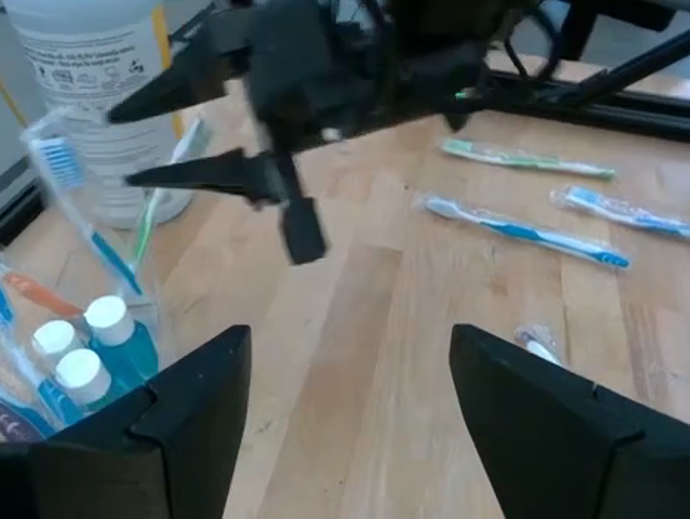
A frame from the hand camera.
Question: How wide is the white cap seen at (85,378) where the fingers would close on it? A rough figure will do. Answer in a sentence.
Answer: Measured across, the white cap seen at (85,378) comes to 3 cm.

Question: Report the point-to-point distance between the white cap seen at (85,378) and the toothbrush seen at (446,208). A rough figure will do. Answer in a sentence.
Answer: The toothbrush seen at (446,208) lies at a distance from the white cap seen at (85,378) of about 36 cm.

